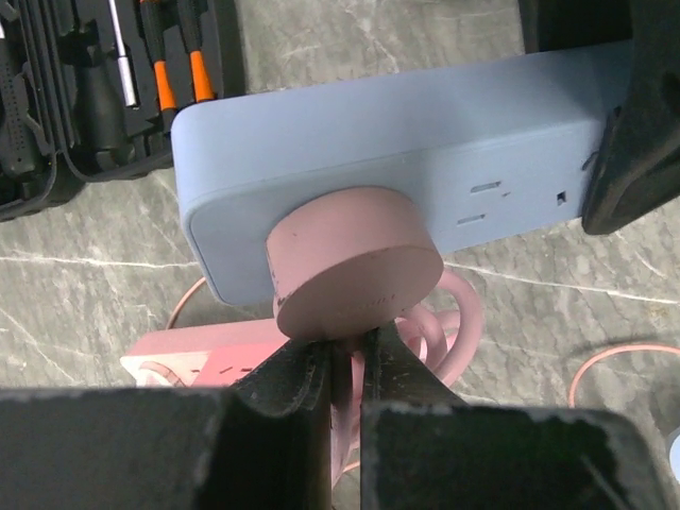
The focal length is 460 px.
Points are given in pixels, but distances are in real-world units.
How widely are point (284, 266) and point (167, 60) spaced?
278mm

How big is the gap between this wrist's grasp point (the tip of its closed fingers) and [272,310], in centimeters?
17.5

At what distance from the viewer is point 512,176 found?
0.101 m

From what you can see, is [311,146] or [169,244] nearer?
[311,146]

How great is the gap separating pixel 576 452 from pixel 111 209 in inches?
15.60

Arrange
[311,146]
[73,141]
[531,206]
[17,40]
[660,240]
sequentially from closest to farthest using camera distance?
1. [311,146]
2. [531,206]
3. [660,240]
4. [73,141]
5. [17,40]

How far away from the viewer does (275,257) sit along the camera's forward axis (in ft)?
0.294

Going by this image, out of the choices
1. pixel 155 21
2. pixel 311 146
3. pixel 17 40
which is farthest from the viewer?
pixel 17 40

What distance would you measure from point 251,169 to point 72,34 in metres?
0.348

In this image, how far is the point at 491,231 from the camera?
114 mm

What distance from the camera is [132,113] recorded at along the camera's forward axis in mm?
335

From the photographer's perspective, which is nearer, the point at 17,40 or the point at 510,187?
the point at 510,187

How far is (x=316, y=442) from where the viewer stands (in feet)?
0.227

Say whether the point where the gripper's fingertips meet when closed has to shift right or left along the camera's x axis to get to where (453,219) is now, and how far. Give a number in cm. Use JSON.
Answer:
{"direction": "right", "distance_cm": 2.0}

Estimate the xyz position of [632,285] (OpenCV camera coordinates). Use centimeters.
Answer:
(15.4, 1.6, 22.8)

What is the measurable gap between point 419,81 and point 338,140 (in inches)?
0.98

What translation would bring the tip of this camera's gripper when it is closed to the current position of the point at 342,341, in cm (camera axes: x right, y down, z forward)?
(-0.5, 0.2, -4.0)

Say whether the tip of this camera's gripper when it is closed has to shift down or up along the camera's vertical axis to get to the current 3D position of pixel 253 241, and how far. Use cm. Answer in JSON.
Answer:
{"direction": "up", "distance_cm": 2.1}

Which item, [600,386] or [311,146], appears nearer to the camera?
[311,146]

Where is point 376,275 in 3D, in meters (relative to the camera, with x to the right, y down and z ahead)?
(0.007, 0.004, 0.088)

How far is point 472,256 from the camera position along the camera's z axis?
26.1 cm

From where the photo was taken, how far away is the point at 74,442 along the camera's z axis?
3.3 cm

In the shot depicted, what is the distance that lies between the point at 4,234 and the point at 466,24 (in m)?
0.418

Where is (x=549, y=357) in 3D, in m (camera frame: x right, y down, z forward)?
(0.117, 0.057, 0.246)

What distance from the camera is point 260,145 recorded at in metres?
0.088

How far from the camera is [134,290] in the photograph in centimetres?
36.7

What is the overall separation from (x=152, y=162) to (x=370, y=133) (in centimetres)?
25.9
